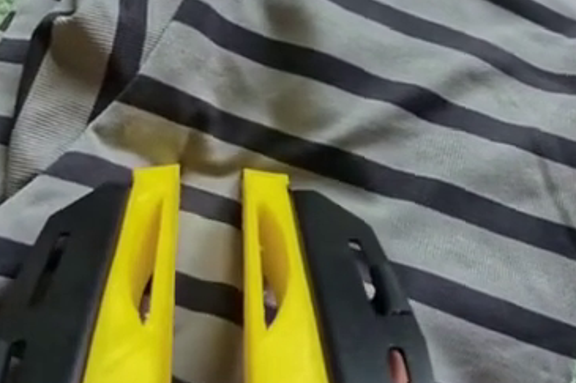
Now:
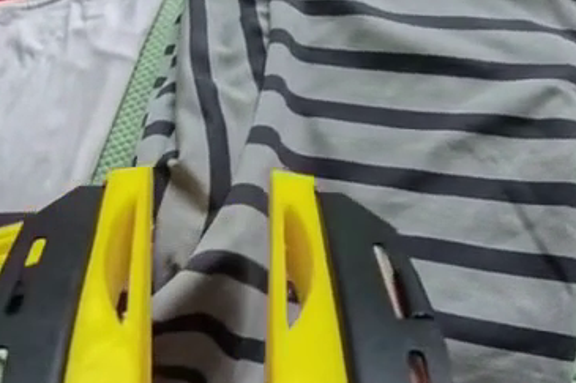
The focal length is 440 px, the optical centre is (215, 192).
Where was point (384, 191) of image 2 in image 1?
[379, 108]
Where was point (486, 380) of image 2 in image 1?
[493, 381]
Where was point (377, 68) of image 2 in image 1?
out of view
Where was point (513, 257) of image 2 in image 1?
[531, 222]
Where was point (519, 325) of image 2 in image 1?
[535, 313]
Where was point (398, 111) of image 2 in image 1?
[408, 13]
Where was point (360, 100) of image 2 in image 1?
out of view
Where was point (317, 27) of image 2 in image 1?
out of view
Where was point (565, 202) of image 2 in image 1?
out of view
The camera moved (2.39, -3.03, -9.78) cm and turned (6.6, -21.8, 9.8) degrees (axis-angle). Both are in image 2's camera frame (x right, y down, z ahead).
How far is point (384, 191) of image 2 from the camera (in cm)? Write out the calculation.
Same point in image 1: (379, 108)
Lens distortion: too large to triangulate
Depth by eye ≈ 22.5 cm
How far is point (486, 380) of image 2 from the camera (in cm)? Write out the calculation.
Same point in image 1: (493, 381)
Lens distortion: too large to triangulate
Depth by eye ≈ 17.4 cm
